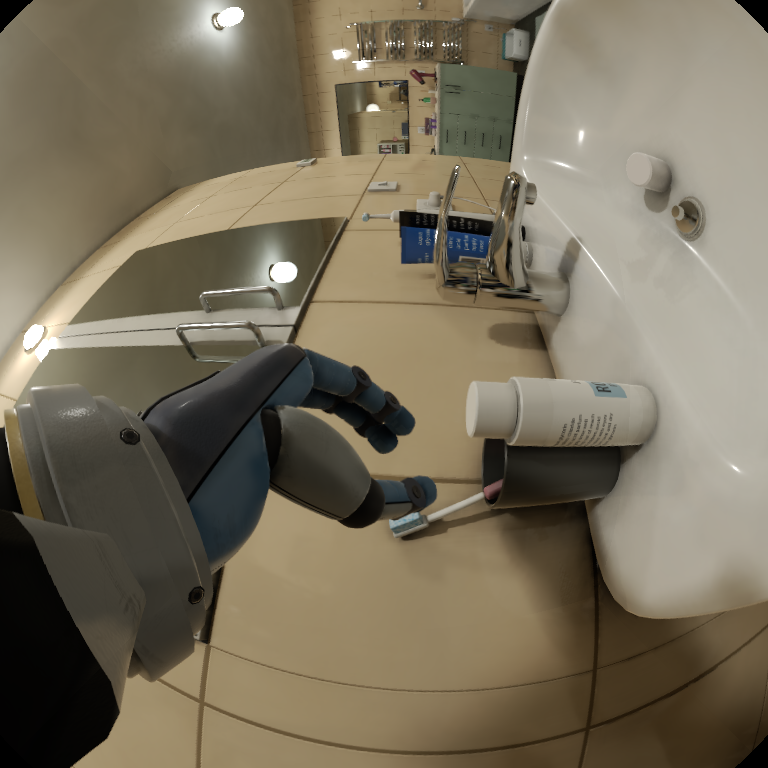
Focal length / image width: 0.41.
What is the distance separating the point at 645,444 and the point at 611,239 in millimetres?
223

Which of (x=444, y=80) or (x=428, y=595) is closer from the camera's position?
(x=428, y=595)

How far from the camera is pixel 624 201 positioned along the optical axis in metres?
0.282

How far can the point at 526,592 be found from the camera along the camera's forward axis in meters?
0.199

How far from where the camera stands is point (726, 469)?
0.283ft

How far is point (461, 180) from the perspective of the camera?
2.732 ft

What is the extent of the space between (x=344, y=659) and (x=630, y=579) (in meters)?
0.219

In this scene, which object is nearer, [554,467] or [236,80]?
[554,467]

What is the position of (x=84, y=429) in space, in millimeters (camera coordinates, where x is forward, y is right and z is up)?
(32, -46, -7)

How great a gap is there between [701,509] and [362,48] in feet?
13.096

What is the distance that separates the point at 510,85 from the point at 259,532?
359.2cm

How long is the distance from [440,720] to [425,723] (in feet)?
0.038

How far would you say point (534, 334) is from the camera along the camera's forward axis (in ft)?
1.243

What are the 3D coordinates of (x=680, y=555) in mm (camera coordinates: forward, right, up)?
(102, 170, -99)

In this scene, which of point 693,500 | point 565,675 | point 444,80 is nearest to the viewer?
point 693,500

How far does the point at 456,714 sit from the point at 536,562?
0.146m

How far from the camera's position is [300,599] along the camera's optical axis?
20.6 centimetres

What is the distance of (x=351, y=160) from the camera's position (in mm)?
1078

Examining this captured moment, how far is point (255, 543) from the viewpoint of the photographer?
0.235m

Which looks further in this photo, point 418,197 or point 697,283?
point 418,197

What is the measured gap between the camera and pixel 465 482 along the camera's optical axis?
266mm

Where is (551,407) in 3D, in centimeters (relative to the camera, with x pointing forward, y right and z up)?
(15.8, 9.4, -1.3)

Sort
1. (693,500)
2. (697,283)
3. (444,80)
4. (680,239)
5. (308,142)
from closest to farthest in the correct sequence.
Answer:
(693,500), (697,283), (680,239), (444,80), (308,142)
